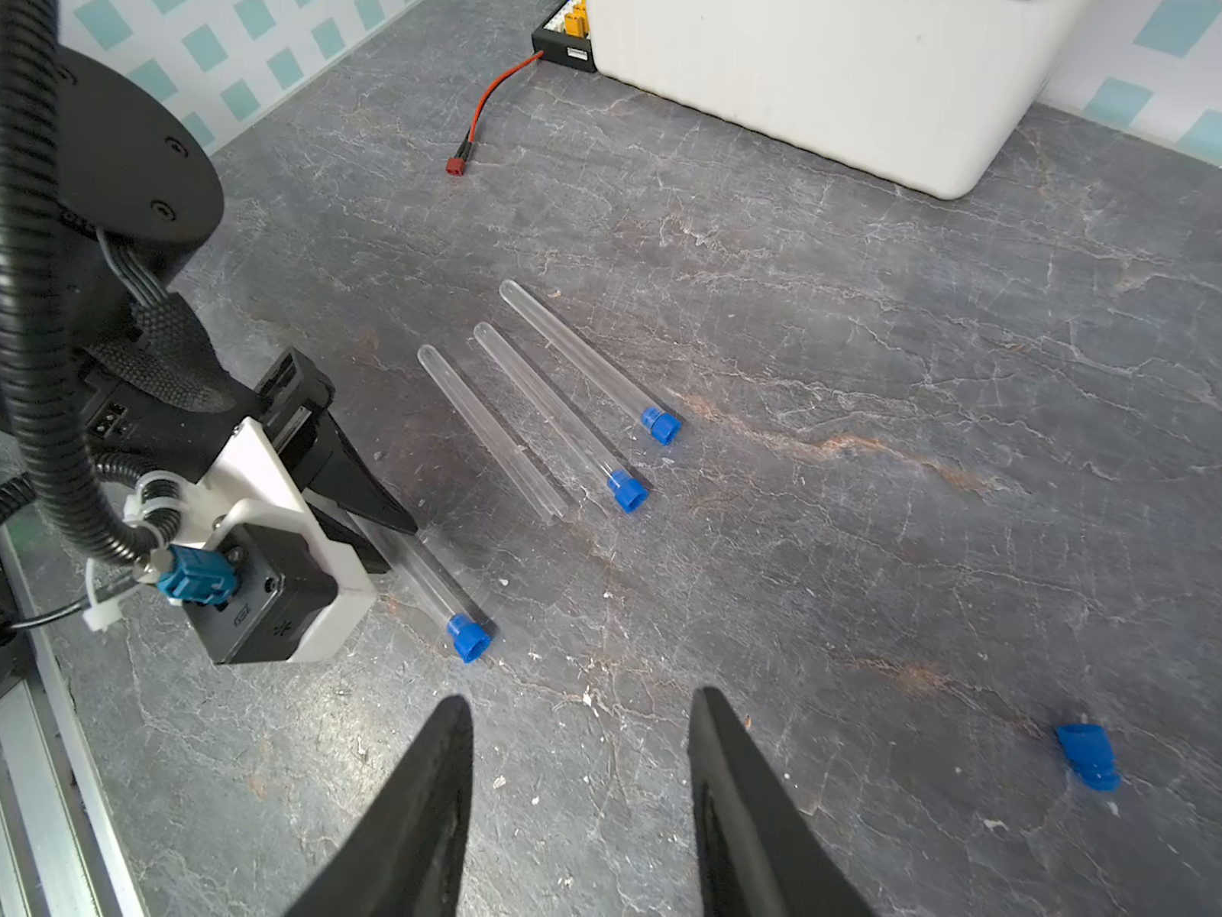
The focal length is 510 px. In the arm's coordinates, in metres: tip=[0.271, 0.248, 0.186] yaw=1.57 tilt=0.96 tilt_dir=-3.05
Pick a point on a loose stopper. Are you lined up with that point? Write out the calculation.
Loose stopper: pixel (1089, 759)
Going straight down, the gripper lands at: (625, 739)
Error right in the image ≈ 0.190 m
Error up in the image ≈ -0.006 m
Image right, in the arm's axes = (cos(yaw), sin(yaw)) = (cos(1.57), sin(1.57)) = (0.001, 1.000)
Image up, in the arm's axes = (-sin(yaw), cos(yaw)) = (-1.000, 0.001)
Move = error right · image right + error up · image up = 0.190 · (0.001, 1.000) + (-0.006) · (-1.000, 0.001) = (0.006, 0.190) m
New position = tip + move = (0.271, 0.248) + (0.006, 0.190) = (0.277, 0.438) m
Length of the move = √(0.006² + 0.190²) = 0.190 m
Lined up (within 0.02 m)? 0.190 ≥ 0.02, so no
